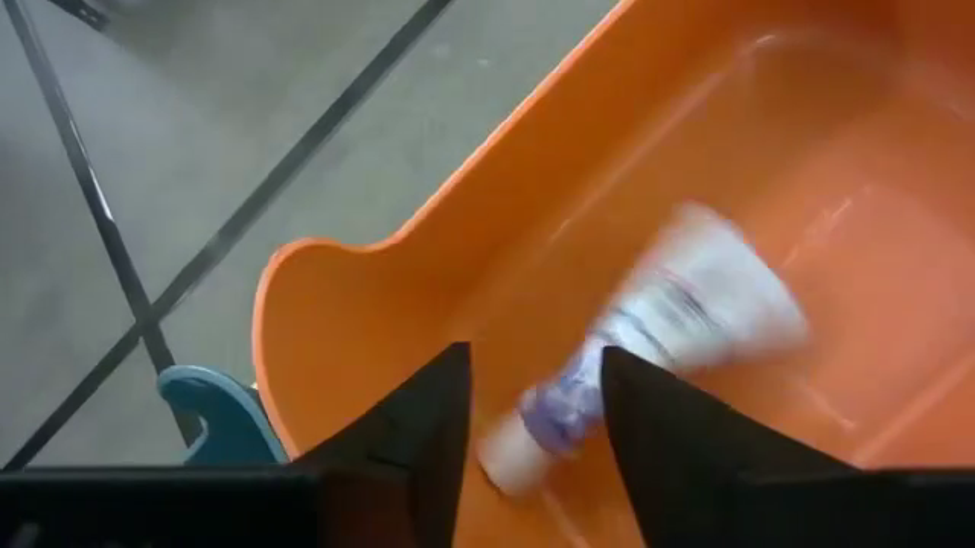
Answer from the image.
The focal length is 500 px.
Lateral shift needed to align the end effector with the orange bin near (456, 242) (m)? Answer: 0.022 m to the left
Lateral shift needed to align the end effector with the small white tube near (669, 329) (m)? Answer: 0.038 m to the right
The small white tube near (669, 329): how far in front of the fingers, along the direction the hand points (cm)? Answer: ~2.6 cm
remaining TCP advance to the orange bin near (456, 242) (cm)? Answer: ~5.4 cm
